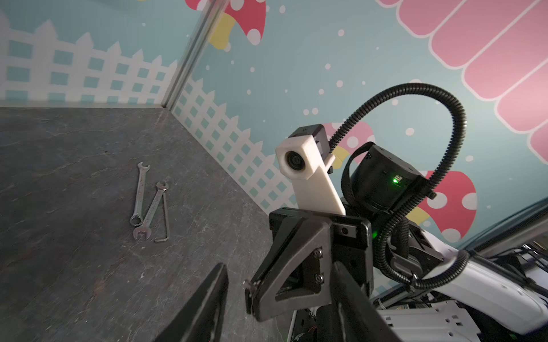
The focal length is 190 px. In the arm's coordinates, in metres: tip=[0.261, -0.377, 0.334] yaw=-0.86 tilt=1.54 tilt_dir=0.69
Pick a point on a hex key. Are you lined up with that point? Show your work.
Hex key: pixel (166, 220)
Spot straight below the gripper: below the image
Error right in the image ≈ -0.060 m
Error up in the image ≈ 0.257 m
Image right, in the arm's axes = (cos(yaw), sin(yaw)) = (cos(-0.86), sin(-0.86)) = (0.652, -0.758)
Image up, in the arm's axes = (-sin(yaw), cos(yaw)) = (0.758, 0.652)
Move = error right · image right + error up · image up = -0.060 · (0.652, -0.758) + 0.257 · (0.758, 0.652) = (0.156, 0.213) m
Target = tip + move = (0.261, -0.377) + (0.156, 0.213) = (0.417, -0.164) m
Distance to move = √(0.156² + 0.213²) = 0.264 m
Lined up (within 0.02 m)? 0.264 ≥ 0.02, so no
